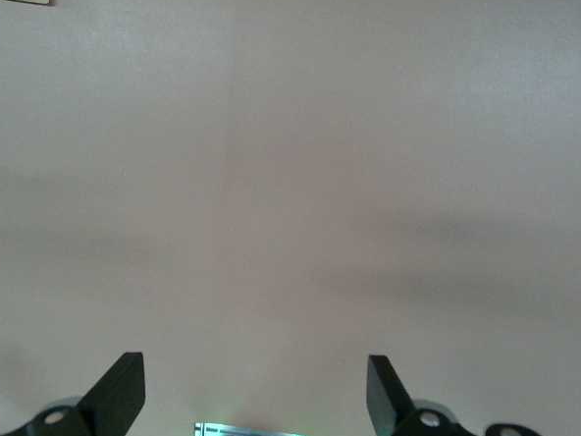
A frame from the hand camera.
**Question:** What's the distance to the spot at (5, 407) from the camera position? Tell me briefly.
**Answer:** The depth of the spot at (5, 407) is 0.650 m.

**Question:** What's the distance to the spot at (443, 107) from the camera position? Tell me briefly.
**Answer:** The depth of the spot at (443, 107) is 0.496 m.

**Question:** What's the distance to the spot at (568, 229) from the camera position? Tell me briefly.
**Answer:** The depth of the spot at (568, 229) is 0.535 m.

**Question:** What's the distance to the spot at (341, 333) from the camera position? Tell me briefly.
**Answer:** The depth of the spot at (341, 333) is 0.591 m.

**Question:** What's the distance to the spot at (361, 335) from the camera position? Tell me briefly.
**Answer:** The depth of the spot at (361, 335) is 0.591 m.

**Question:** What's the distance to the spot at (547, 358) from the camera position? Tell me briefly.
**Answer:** The depth of the spot at (547, 358) is 0.593 m.

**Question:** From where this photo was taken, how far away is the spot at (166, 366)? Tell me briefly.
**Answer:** The depth at the spot at (166, 366) is 0.618 m.

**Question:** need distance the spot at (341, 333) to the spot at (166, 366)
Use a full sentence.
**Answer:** In the real scene, the spot at (341, 333) and the spot at (166, 366) are separated by 0.293 m, point to point.

